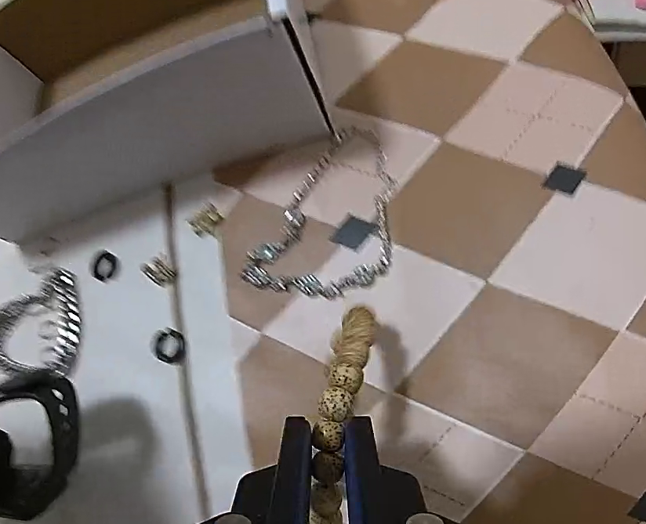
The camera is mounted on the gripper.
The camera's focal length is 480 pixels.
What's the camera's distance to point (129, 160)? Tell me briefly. In this image, the depth of point (129, 160) is roughly 0.185 m.
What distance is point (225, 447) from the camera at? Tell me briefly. Point (225, 447) has a depth from the camera of 0.167 m.
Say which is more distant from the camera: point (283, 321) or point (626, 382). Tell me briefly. Comparing how far point (283, 321) and point (626, 382) are from the camera, the farther is point (283, 321).
